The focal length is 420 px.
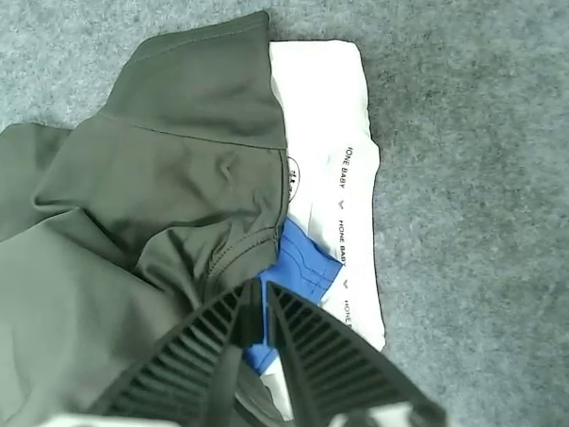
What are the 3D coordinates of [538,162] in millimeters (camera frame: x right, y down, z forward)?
(146, -29, 244)

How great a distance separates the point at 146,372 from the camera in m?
0.087

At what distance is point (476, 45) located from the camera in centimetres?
24.9

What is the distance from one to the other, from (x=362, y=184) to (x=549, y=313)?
131mm

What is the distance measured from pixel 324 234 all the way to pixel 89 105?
0.184 meters

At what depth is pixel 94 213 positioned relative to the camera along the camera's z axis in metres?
0.269

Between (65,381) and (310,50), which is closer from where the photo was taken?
(65,381)

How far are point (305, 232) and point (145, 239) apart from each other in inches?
3.99

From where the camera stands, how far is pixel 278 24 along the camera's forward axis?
0.270 m

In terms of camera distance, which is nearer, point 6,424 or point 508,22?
point 6,424

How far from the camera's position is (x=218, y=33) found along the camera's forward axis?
0.849 feet

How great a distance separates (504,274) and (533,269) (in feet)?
0.053

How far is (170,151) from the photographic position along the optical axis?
258 millimetres

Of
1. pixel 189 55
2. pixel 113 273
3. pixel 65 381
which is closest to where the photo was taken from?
pixel 65 381

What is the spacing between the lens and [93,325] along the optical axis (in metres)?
0.217

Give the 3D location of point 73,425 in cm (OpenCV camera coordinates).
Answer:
(-3.4, 3.4, 6.9)

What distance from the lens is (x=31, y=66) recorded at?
0.992 feet

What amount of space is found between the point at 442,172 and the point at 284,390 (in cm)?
16.5

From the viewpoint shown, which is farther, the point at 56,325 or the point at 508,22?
the point at 508,22

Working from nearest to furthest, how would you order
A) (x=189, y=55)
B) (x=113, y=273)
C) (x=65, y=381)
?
(x=65, y=381) → (x=113, y=273) → (x=189, y=55)

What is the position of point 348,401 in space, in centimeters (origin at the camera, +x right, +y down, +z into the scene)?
(1.2, 3.5, 8.0)

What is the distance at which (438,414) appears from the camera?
0.073 meters

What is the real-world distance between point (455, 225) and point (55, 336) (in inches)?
9.05
